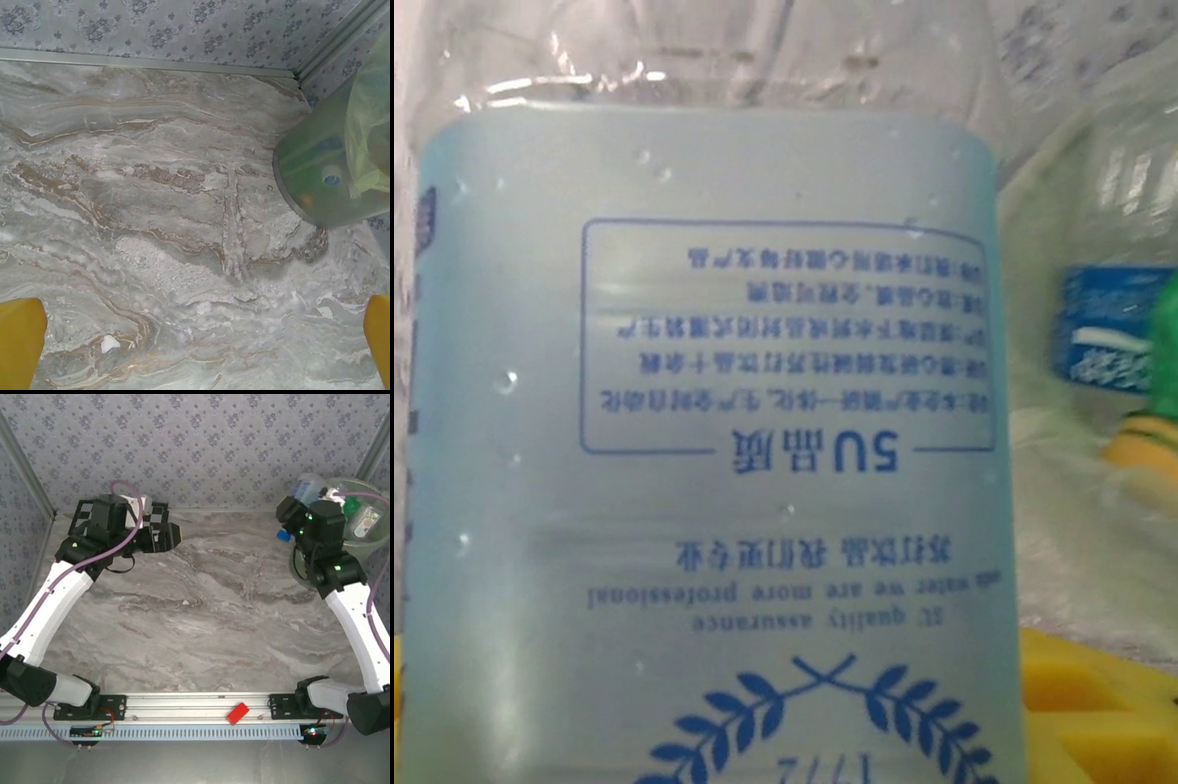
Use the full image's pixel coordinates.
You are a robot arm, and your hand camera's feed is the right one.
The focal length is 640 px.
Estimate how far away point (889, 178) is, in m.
0.060
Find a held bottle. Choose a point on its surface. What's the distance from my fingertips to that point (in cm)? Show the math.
Where the fingertips would meet: pixel (710, 633), depth: about 9.3 cm
Held bottle: pixel (701, 458), depth: about 5.6 cm
Ahead = object depth - fingertip depth = 5.6 - 9.3 = -3.7 cm
Right of the fingertips: about -0.1 cm
Down from the fingertips: about -3.0 cm
Straight-line distance = sqrt(ahead^2 + right^2 + down^2) = sqrt((-3.7)^2 + (-0.1)^2 + (-3.0)^2) = 4.8 cm
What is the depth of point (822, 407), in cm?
5.7
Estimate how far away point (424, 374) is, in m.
0.059
